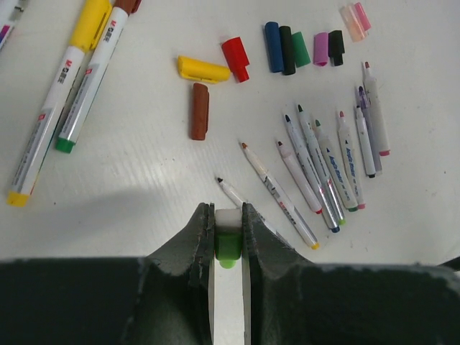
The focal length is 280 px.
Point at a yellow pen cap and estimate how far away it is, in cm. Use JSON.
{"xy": [194, 70], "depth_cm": 20.8}
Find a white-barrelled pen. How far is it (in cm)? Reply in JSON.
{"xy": [272, 185], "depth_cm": 24.9}
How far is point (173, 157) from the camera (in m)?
0.211
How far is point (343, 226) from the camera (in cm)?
31.2
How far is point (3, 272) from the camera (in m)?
0.033
